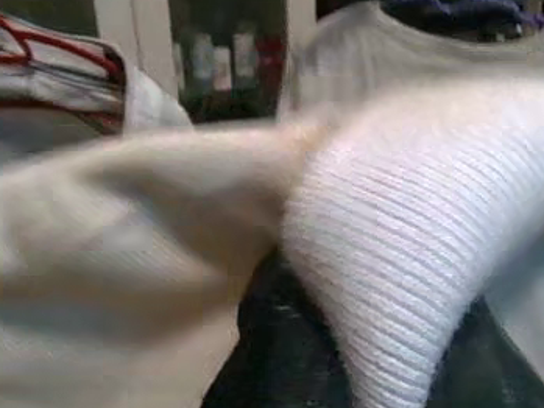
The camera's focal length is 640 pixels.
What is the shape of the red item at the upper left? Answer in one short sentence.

It is thin and curved, like a bent rod or hanger.

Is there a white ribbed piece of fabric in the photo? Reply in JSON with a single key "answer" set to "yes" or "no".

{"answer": "yes"}

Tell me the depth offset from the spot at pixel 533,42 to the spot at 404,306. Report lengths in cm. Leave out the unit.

-66.5

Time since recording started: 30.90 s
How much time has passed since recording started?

30.90 s have passed since recording started.

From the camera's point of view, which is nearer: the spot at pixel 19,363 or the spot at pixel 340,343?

spot at pixel 340,343

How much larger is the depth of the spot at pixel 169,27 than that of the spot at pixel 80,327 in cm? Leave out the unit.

98.1

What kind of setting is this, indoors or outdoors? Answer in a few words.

Indoors, near a cabinet

